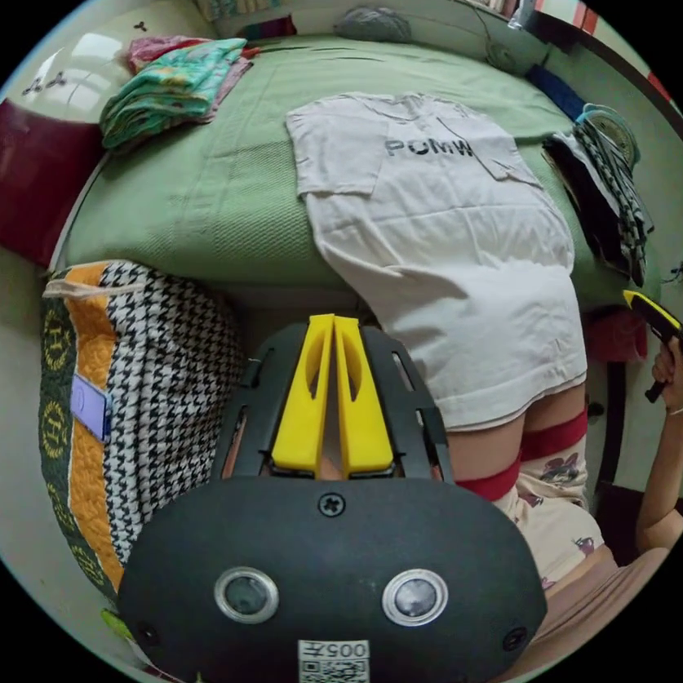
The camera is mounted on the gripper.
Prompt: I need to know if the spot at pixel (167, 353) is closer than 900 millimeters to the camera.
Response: yes

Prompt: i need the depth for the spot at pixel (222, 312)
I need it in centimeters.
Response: 58.2 centimeters

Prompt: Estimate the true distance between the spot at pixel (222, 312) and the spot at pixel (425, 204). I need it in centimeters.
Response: 56.1 centimeters

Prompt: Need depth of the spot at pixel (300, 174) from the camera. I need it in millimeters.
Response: 351 millimeters

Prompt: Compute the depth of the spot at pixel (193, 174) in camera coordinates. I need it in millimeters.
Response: 356 millimeters

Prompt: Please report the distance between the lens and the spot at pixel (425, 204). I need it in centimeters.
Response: 35.4 centimeters

